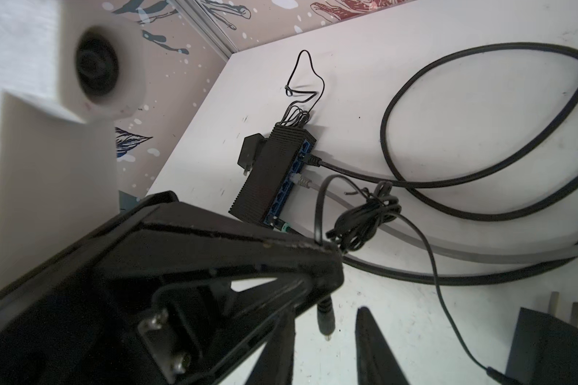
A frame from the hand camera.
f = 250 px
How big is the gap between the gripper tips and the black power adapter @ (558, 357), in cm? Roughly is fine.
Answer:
about 14 cm
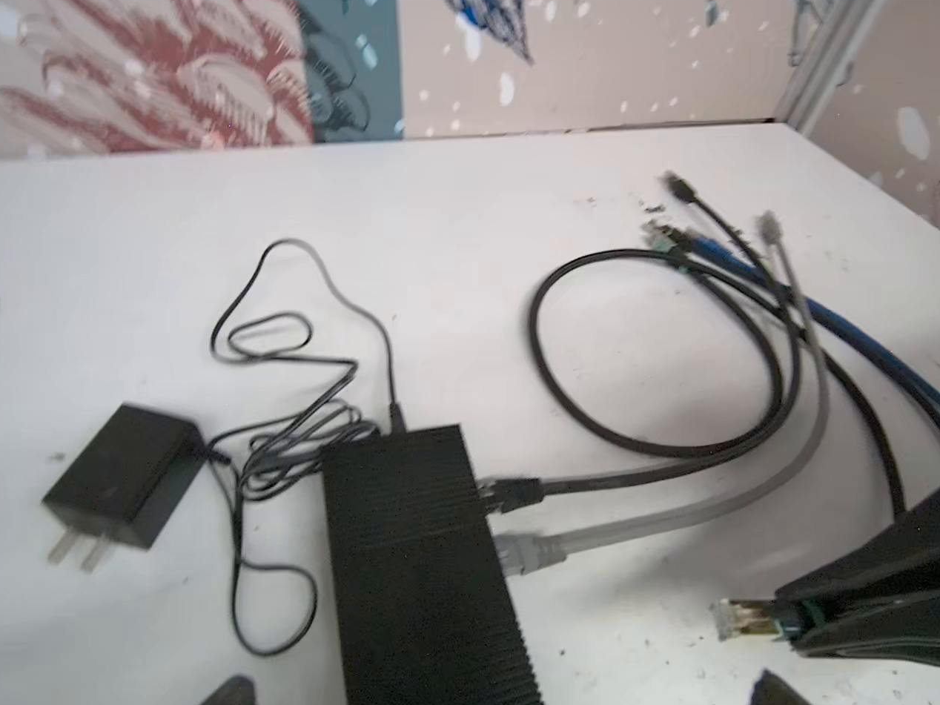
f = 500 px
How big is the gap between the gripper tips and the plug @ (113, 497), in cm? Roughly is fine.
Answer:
about 18 cm
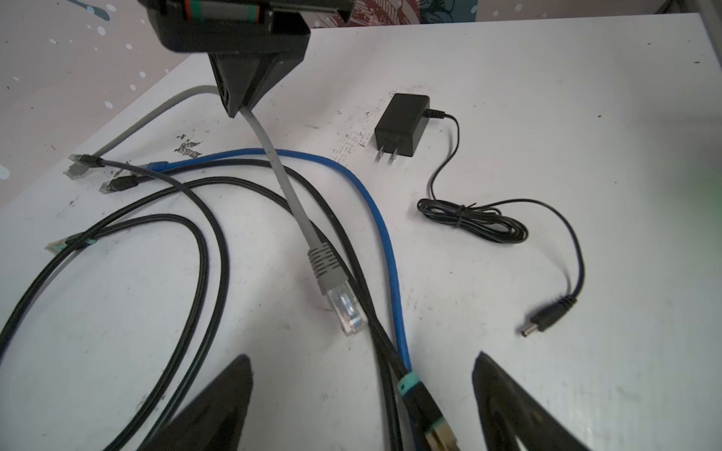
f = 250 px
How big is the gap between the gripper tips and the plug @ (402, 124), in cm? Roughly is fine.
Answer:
about 18 cm
